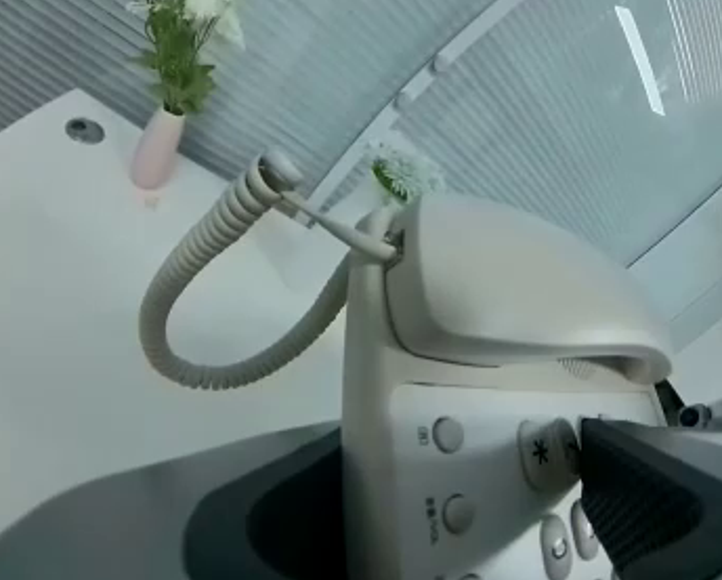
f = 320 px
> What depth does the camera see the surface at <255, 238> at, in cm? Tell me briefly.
It's about 55.5 cm away.
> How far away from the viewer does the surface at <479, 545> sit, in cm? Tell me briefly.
Depth: 5.9 cm.
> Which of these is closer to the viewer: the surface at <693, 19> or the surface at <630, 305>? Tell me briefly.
the surface at <630, 305>
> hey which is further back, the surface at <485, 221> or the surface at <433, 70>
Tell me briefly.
The surface at <433, 70> is deeper.
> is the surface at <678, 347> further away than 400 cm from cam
No
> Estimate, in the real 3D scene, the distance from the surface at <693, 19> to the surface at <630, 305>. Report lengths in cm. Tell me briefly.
About 98.8 cm, straight-line.
